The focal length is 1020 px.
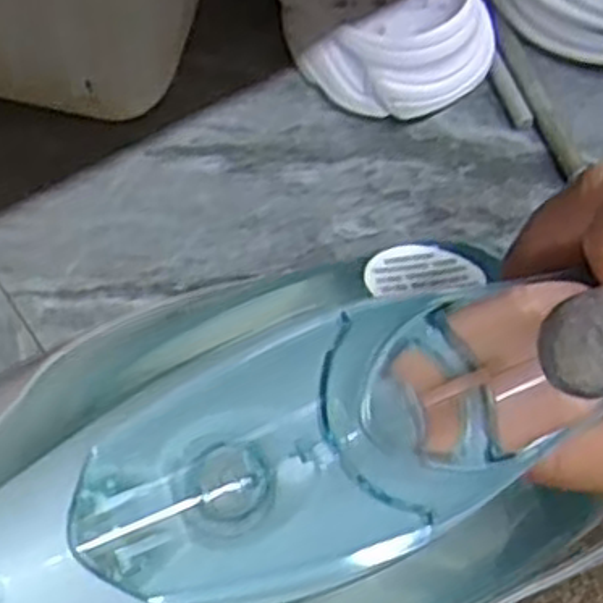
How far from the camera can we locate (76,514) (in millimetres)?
171

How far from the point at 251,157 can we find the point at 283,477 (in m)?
0.377

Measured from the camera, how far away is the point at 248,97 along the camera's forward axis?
559 millimetres

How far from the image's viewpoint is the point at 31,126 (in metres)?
0.541

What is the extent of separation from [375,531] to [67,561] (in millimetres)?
55

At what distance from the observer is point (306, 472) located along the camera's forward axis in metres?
0.174

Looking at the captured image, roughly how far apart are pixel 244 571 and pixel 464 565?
9.8 cm

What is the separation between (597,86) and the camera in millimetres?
562

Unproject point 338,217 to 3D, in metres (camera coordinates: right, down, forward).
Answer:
(0.019, -0.041, 0.523)

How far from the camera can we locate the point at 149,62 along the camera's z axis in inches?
20.06

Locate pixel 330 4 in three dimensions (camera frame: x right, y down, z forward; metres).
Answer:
(0.015, -0.151, 0.549)

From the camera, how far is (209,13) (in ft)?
1.872

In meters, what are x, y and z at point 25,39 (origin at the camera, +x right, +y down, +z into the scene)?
(-0.124, -0.116, 0.480)

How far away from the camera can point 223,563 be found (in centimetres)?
17.7

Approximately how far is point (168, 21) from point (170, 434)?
0.369m

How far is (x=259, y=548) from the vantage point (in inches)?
7.01
